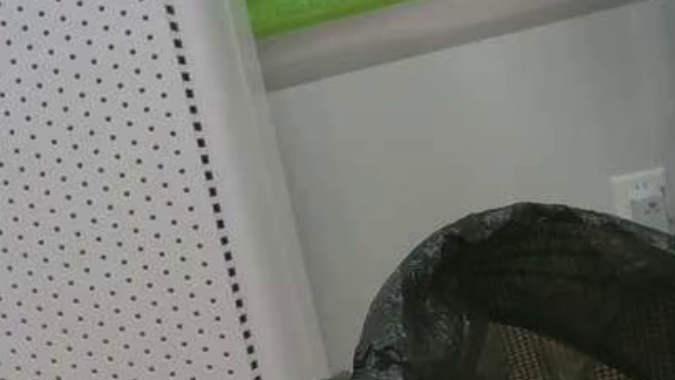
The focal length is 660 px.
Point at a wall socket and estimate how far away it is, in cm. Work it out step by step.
Position in the image: (639, 194)
Opposite edges: (613, 207), (667, 199)
Apparent size = √((667 - 613)² + (207 - 199)²) = 55 px
Real size ≈ 8.1 cm
Depth = focal length × real size / apparent size = 660 × 8.1 / 55 = 97.2 cm
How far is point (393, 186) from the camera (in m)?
1.065
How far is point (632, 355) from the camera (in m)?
0.282
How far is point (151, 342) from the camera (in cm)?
56.7
